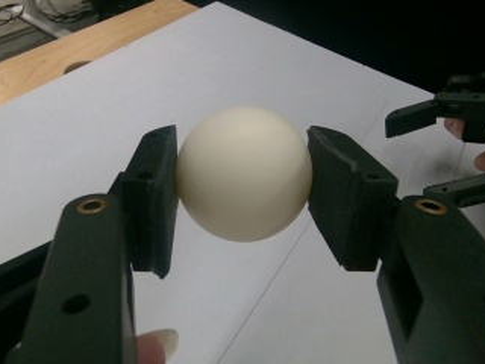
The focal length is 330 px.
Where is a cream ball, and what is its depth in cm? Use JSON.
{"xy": [244, 169], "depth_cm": 9.9}
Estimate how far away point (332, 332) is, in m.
0.215
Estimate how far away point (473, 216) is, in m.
0.298
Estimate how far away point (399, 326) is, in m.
0.069
